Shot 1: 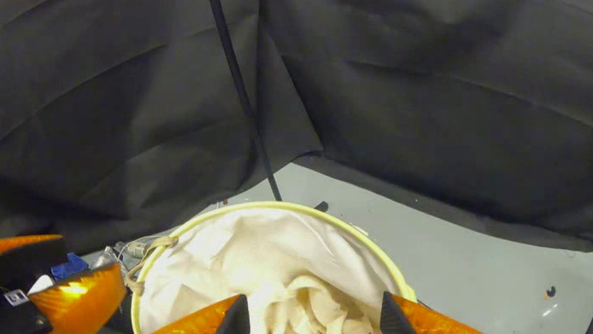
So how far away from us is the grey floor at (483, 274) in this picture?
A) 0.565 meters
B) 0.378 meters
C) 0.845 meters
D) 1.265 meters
A) 0.565 meters
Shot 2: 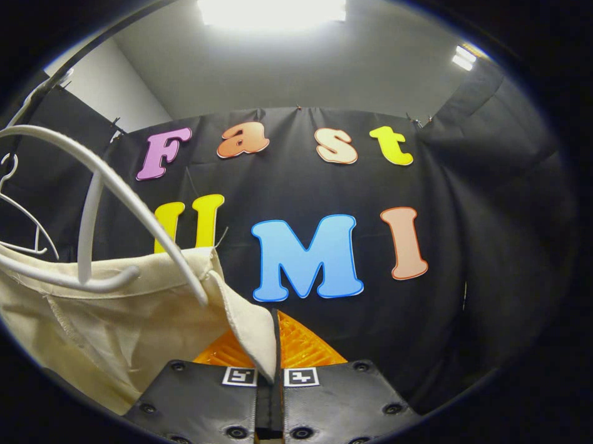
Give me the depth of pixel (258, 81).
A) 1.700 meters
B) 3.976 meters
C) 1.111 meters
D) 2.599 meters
A) 1.700 meters
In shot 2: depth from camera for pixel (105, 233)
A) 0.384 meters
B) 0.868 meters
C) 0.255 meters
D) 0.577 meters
D) 0.577 meters
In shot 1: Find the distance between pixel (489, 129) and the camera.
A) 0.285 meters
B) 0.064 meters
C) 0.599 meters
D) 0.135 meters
C) 0.599 meters
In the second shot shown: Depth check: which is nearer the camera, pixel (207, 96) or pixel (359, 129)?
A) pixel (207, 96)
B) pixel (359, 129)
B) pixel (359, 129)
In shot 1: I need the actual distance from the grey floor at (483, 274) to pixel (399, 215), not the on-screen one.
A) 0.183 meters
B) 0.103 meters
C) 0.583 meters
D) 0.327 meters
D) 0.327 meters
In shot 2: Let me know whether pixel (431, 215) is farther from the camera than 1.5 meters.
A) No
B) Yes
A) No
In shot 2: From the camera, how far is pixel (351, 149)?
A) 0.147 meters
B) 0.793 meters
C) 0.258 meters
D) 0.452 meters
B) 0.793 meters
